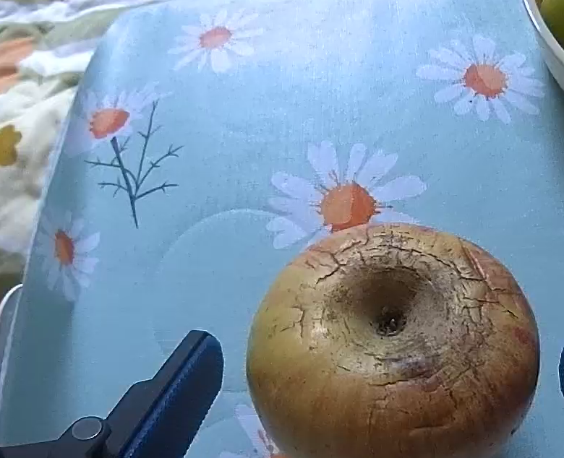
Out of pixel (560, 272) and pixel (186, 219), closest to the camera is pixel (560, 272).
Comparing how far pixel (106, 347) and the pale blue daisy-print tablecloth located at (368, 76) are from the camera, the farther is the pale blue daisy-print tablecloth located at (368, 76).
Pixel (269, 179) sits 18 centimeters from the camera.
